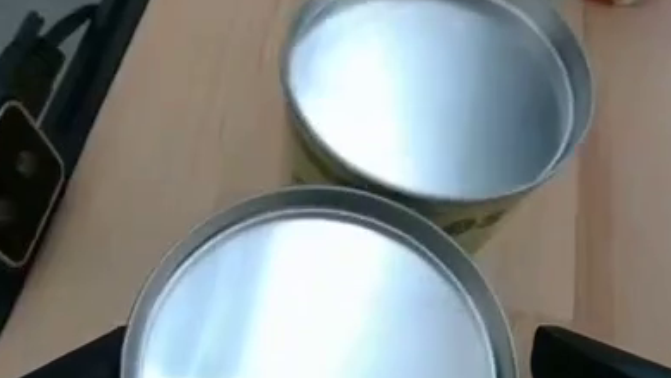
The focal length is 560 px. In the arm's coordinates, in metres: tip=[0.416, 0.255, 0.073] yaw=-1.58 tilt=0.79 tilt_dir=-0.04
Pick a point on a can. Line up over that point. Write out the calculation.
Can: at (319, 368)
Where the gripper would land: (349, 346)
Gap right in the picture ~ -0.007 m
Gap up in the picture ~ -0.008 m
Picture right, in the arm's axes = (cos(yaw), sin(yaw)) = (cos(-1.58), sin(-1.58)) = (-0.009, -1.000)
Picture up, in the arm's axes = (-sin(yaw), cos(yaw)) = (1.000, -0.009)
Move = gap right * picture right + gap up * picture up = -0.007 * (-0.009, -1.000) + (-0.008) * (1.000, -0.009) = (-0.008, 0.007) m
New position = tip + move = (0.416, 0.255) + (-0.008, 0.007) = (0.408, 0.262) m
Distance to move = sqrt((-0.008)**2 + 0.007**2) = 0.011 m
Lined up before the move (within 0.02 m)? 0.011 < 0.02, so yes
